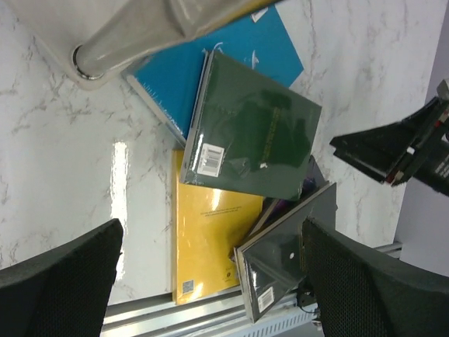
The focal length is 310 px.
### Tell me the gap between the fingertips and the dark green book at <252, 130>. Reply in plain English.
The distance from the fingertips to the dark green book at <252, 130> is 25.7 cm.

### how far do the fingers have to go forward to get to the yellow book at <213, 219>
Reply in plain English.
The gripper's remaining advance to be level with the yellow book at <213, 219> is 15.6 cm.

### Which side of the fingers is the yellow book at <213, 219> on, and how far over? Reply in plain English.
For the fingers to line up with the yellow book at <213, 219>, the hand should shift 0.2 cm to the right.

